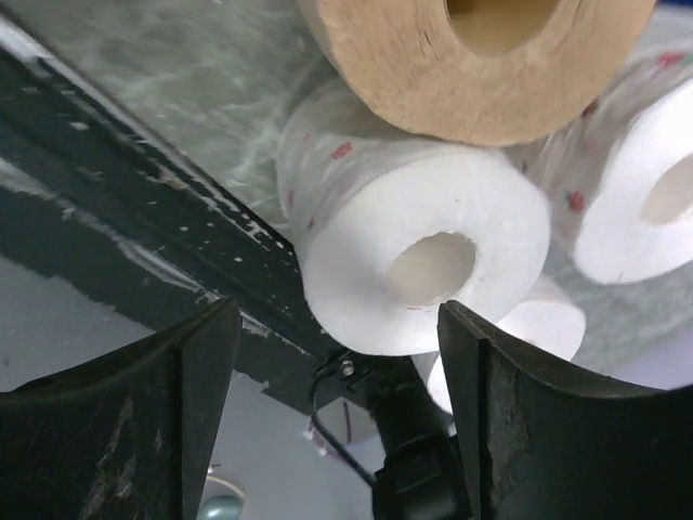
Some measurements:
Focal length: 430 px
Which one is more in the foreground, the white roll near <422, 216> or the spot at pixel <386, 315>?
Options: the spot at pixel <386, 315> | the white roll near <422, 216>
the white roll near <422, 216>
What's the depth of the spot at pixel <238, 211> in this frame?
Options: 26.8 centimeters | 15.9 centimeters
26.8 centimeters
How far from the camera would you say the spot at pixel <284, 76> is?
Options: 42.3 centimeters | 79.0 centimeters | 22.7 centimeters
22.7 centimeters
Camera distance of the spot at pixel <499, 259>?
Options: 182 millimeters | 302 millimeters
182 millimeters
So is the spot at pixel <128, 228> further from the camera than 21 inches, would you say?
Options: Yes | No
No
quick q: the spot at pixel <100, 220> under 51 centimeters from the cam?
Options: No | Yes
Yes
